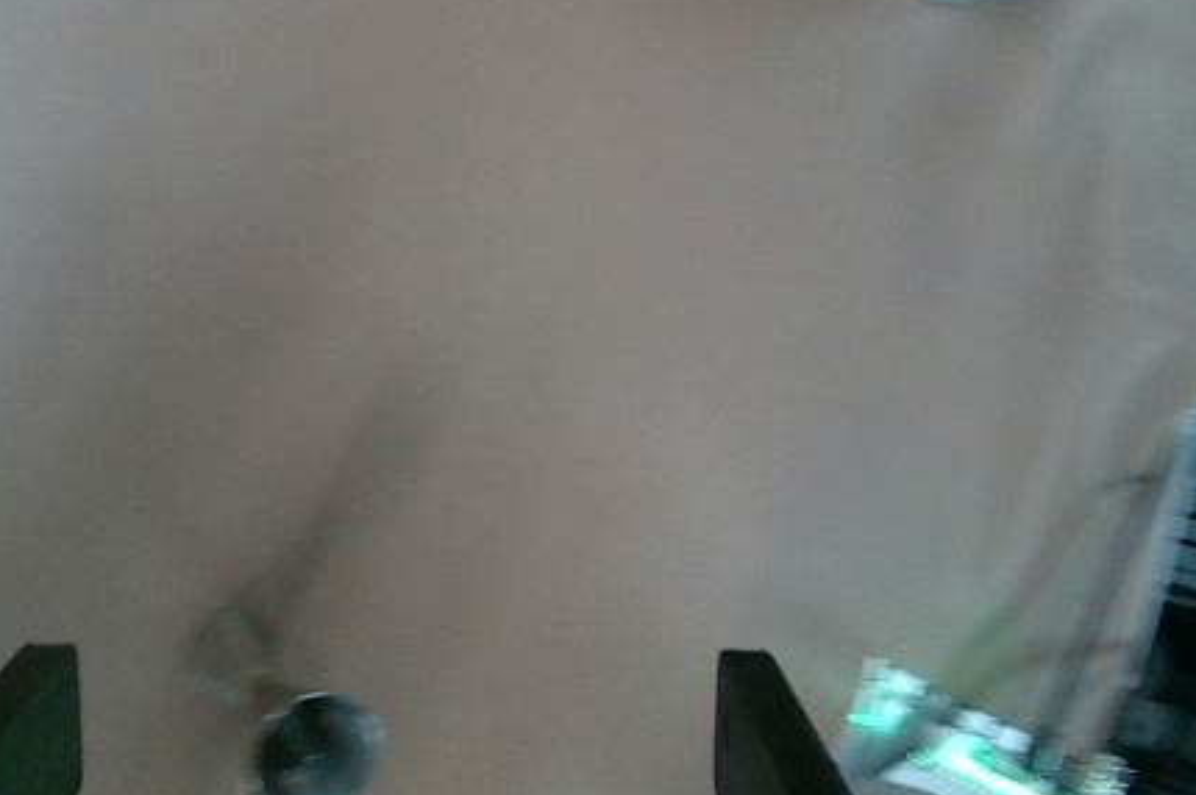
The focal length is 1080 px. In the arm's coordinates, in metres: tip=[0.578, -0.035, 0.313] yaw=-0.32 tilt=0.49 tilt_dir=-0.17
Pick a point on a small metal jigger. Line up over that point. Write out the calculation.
Small metal jigger: at (315, 749)
Going straight down, the gripper lands at: (90, 403)
Error right in the image ≈ 0.056 m
Error up in the image ≈ -0.113 m
Image right, in the arm's axes = (cos(yaw), sin(yaw)) = (cos(-0.32), sin(-0.32)) = (0.949, -0.315)
Image up, in the arm's axes = (-sin(yaw), cos(yaw)) = (0.315, 0.949)
Move = error right · image right + error up · image up = 0.056 · (0.949, -0.315) + (-0.113) · (0.315, 0.949) = (0.018, -0.125) m
New position = tip + move = (0.578, -0.035) + (0.018, -0.125) = (0.596, -0.160) m
Length of the move = √(0.018² + (-0.125)²) = 0.126 m
Lined up to begin with (within 0.02 m)? 0.126 ≥ 0.02, so no
